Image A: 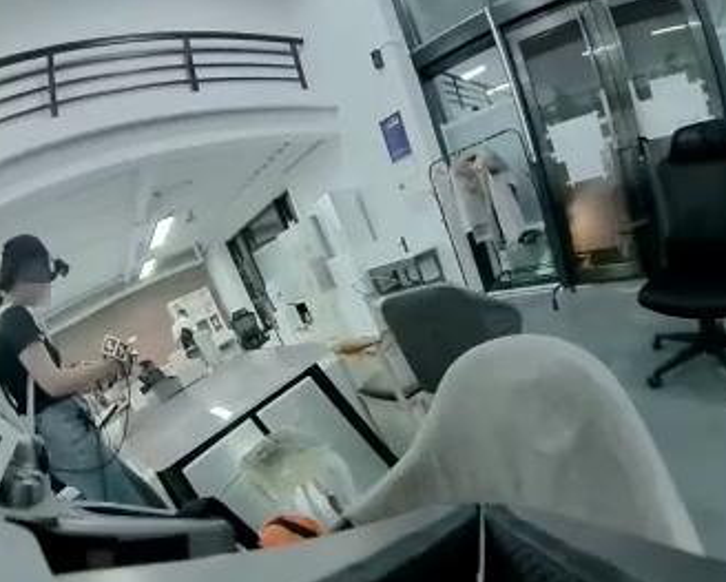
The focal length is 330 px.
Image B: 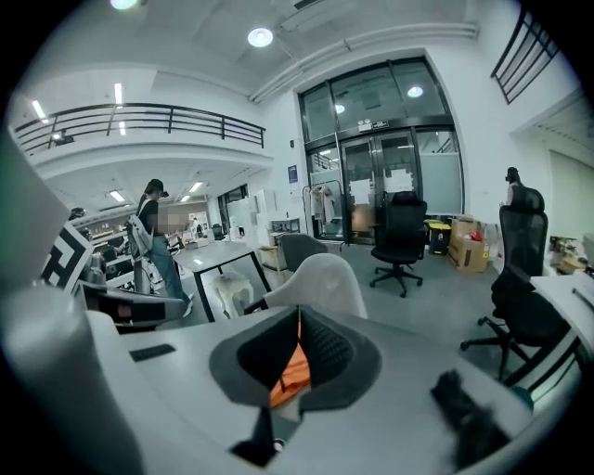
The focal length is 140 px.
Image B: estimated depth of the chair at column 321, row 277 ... 0.6m
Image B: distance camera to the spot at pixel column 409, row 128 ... 1.9m
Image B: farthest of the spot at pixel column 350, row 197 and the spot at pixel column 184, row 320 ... the spot at pixel column 350, row 197
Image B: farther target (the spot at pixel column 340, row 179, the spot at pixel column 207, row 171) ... the spot at pixel column 207, row 171
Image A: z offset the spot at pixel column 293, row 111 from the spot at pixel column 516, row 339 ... 3.2m
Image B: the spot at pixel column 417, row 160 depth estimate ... 2.1m
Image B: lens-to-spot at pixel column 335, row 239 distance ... 3.6m
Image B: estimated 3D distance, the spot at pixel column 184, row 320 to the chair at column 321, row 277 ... 1.7m
